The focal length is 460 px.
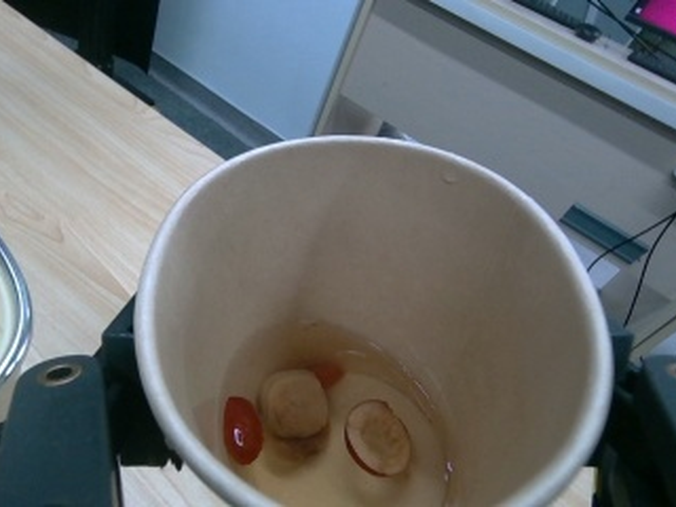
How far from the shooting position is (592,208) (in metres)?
1.257

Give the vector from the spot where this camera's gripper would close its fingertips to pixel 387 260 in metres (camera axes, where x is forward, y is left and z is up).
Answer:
(0.005, -0.012, 0.005)

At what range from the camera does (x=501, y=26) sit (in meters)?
1.168

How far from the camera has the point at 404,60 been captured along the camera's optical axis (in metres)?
1.347

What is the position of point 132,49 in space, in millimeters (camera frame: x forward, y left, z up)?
(1490, 693, 686)

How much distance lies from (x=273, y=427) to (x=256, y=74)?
1.626m

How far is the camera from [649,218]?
1.202 meters

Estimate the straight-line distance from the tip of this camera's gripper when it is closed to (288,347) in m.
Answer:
0.031

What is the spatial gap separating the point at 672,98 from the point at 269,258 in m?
1.299

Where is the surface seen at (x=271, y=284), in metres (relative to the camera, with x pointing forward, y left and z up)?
(0.112, 0.017, -0.008)

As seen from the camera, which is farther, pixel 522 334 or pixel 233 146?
pixel 233 146

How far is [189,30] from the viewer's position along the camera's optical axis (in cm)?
160.6

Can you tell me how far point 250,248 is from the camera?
0.099m

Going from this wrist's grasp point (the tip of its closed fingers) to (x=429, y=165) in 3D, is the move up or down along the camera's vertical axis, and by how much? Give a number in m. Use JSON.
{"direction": "up", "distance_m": 0.025}

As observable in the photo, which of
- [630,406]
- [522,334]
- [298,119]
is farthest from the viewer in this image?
[298,119]

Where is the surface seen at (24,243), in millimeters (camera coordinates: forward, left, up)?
(289, 208, 6)

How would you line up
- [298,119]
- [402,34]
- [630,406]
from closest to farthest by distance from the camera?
[630,406], [402,34], [298,119]

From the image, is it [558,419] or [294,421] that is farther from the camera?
[294,421]

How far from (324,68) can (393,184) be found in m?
1.481

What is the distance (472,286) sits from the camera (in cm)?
10.1

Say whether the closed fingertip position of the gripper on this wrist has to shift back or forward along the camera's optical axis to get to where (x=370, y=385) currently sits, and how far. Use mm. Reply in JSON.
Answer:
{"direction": "forward", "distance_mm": 22}

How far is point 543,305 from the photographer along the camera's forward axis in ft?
0.275

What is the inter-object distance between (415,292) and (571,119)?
1266mm

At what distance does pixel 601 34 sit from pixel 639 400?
1.573 meters

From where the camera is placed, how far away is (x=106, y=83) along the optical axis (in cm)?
47.4

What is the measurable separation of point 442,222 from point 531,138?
1294mm

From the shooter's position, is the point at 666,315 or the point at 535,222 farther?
the point at 666,315
